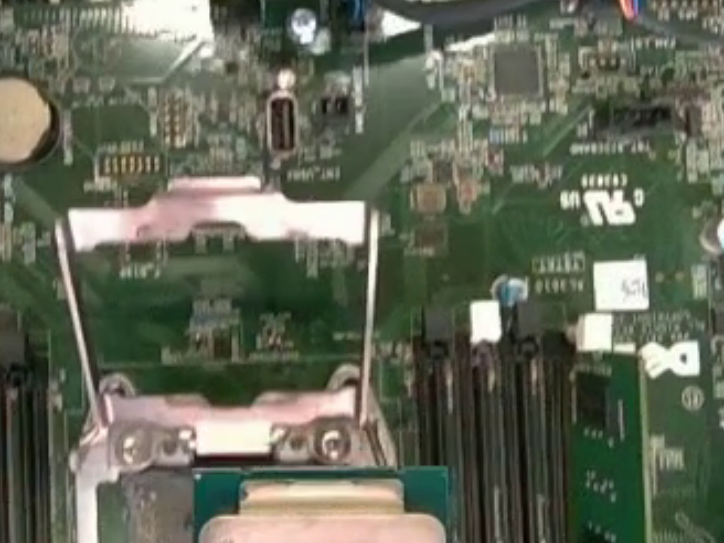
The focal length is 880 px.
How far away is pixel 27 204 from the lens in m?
0.205

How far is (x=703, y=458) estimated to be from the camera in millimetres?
217

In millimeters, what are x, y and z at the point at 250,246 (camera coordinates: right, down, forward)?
(-27, -6, 209)

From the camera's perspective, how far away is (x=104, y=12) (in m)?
0.209

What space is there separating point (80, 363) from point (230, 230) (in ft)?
0.157

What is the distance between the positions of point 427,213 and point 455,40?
0.043m

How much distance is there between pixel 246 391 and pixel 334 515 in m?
0.062

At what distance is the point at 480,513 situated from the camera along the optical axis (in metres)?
0.209

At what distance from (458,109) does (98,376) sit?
108 mm

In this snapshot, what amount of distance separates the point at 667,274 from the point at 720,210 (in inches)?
0.80

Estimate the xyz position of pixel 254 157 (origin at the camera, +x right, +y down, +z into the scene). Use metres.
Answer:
(-0.026, -0.027, 0.211)

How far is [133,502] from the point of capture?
20.0cm

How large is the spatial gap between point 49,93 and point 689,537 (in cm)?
18.7

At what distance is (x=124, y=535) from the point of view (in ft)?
0.662

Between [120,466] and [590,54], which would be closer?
[120,466]

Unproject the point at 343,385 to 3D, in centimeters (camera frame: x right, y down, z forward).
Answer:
(-0.5, 2.7, 20.8)

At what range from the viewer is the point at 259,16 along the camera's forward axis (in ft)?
0.690

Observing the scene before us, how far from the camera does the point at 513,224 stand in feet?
0.708

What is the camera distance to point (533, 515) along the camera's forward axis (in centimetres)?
20.9
